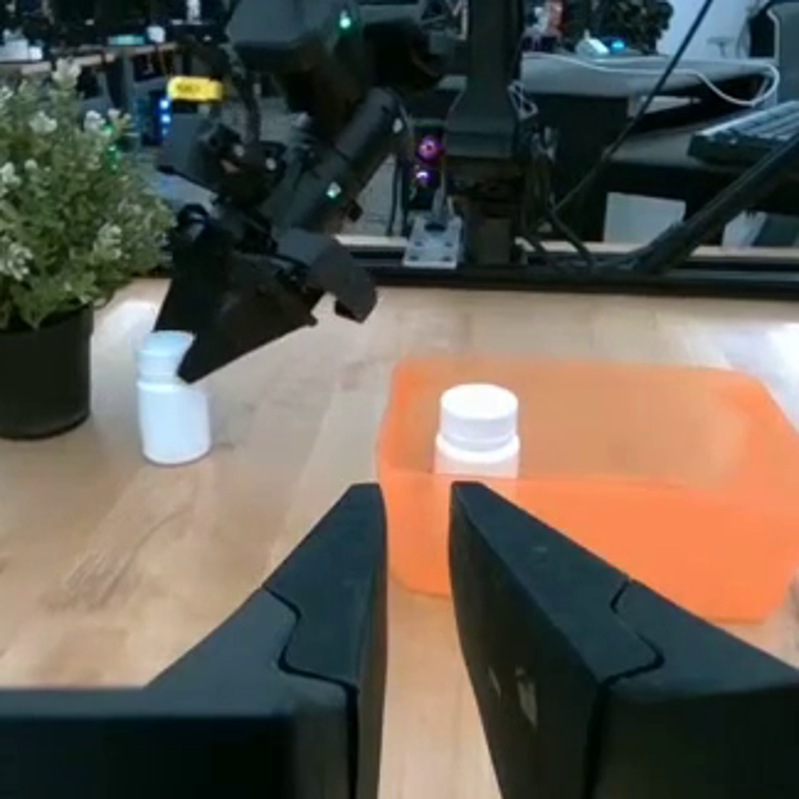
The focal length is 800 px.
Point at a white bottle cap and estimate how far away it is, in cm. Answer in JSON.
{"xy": [474, 405], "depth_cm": 36.4}
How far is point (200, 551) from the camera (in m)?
0.382
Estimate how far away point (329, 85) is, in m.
0.425
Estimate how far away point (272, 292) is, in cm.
42.4
